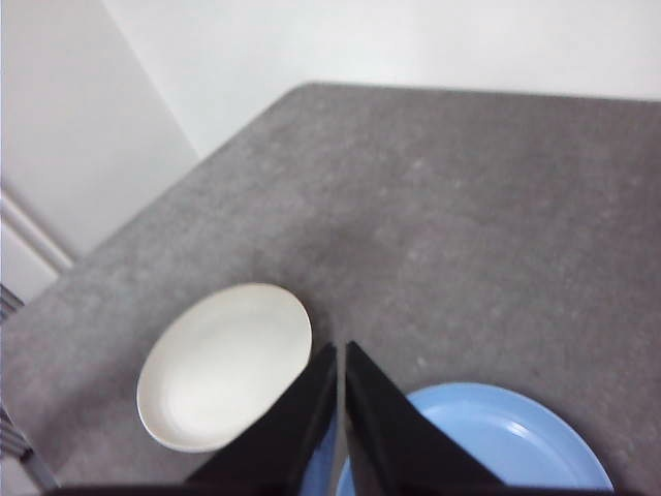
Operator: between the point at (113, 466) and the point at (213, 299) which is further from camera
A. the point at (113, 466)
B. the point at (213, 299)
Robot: B
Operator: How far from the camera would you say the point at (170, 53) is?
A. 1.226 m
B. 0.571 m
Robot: A
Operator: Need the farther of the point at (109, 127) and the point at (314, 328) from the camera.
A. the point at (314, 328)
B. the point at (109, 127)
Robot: B
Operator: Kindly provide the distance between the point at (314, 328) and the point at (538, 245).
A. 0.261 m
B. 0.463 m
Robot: A
